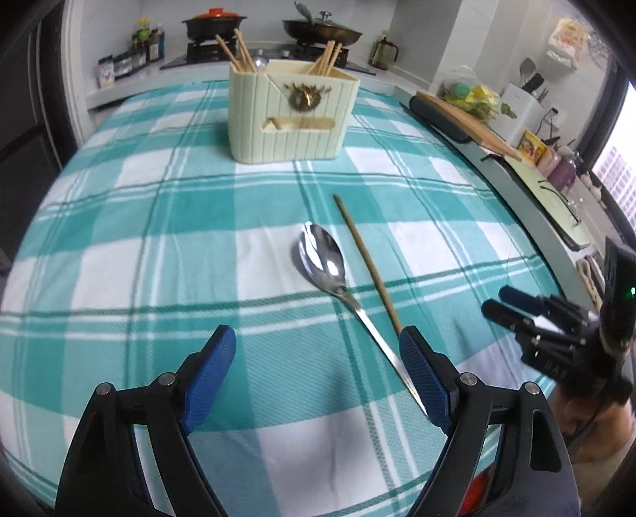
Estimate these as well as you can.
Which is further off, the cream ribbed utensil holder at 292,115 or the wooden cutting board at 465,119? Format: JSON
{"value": "wooden cutting board"}

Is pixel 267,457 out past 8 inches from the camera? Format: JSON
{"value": false}

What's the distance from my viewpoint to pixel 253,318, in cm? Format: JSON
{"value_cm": 17.9}

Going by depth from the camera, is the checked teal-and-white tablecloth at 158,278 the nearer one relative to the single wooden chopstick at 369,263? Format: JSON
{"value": true}

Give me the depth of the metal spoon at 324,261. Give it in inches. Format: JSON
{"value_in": 7.8}

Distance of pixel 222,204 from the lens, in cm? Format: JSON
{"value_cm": 24.1}

